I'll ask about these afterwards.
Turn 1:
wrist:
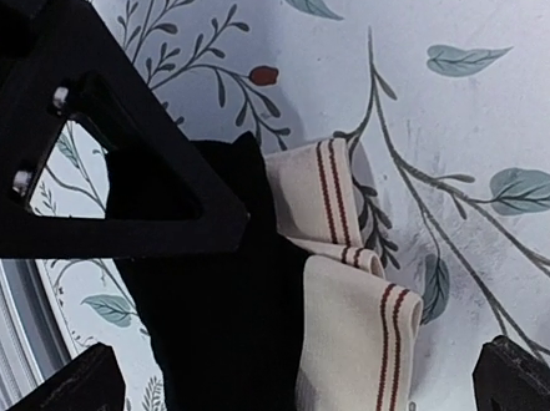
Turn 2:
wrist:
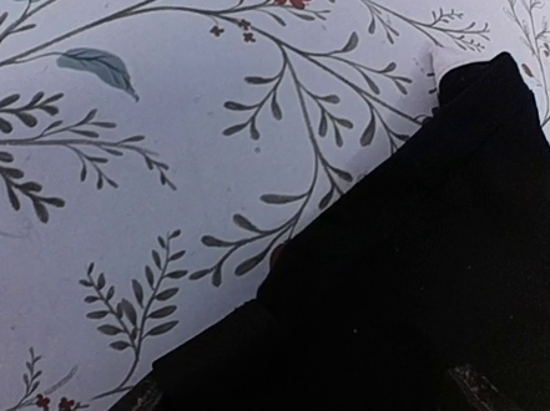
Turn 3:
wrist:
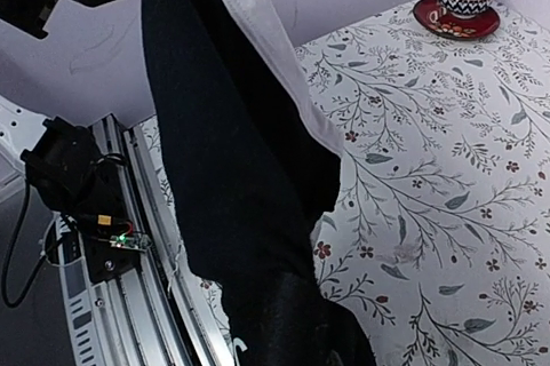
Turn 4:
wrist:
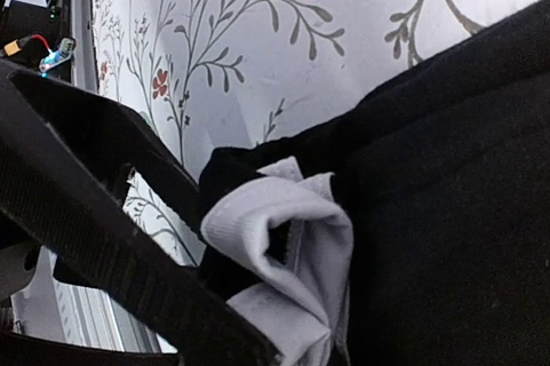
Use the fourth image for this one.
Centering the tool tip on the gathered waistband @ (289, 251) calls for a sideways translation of 0.4 cm left.
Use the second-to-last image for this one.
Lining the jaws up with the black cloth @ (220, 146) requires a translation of 2.7 cm left and 4.1 cm up.
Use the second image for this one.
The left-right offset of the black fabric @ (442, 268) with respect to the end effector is 4.4 cm right.
